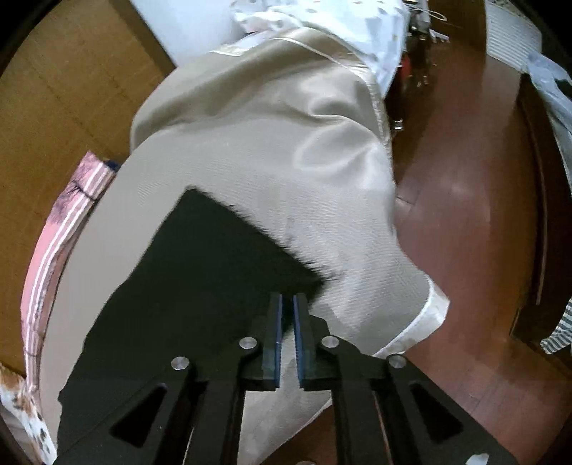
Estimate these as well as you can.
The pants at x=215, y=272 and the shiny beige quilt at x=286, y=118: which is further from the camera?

The shiny beige quilt

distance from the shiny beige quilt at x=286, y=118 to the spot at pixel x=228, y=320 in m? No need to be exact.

0.36 m

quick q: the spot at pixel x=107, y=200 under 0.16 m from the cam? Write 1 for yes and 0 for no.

0

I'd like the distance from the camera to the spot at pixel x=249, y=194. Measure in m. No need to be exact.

0.21 m

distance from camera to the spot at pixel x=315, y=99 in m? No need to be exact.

0.34 m

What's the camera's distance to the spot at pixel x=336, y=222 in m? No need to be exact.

0.17 m

